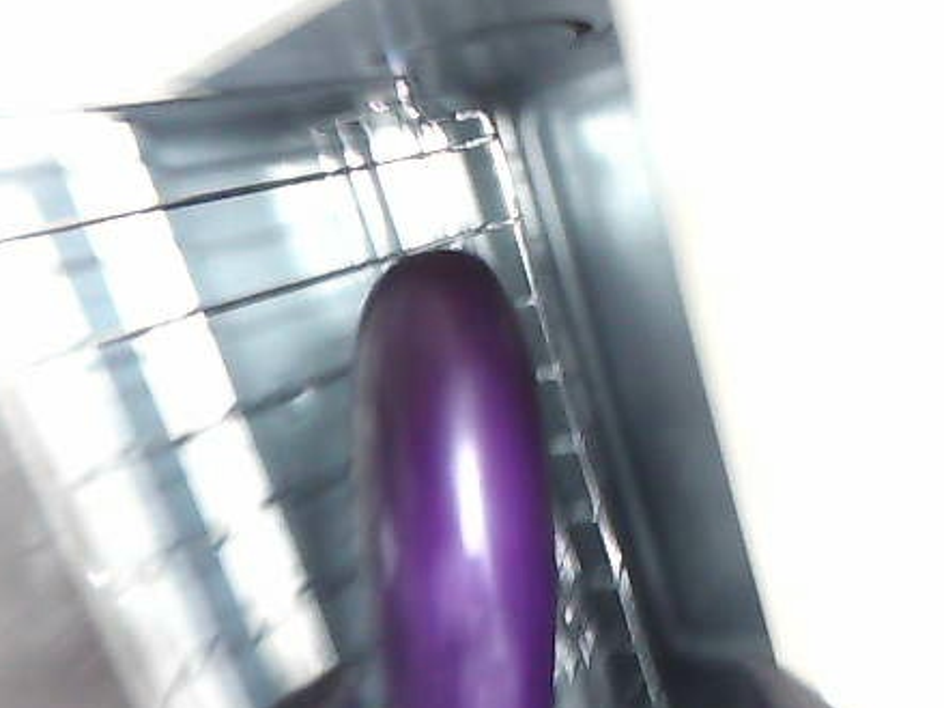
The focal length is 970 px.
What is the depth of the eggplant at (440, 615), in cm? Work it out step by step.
Physical span ≈ 4.5 cm
Edge pixels: (373, 620), (557, 608)
Span in pixels = √((557 - 373)² + (620 - 608)²) = 184 px
Distance = focal length · physical span / span in pixels = 970 · 4.5 / 184 = 23.7 cm
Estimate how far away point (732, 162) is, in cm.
14.8
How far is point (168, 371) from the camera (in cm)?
24.7
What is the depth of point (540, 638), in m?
0.22
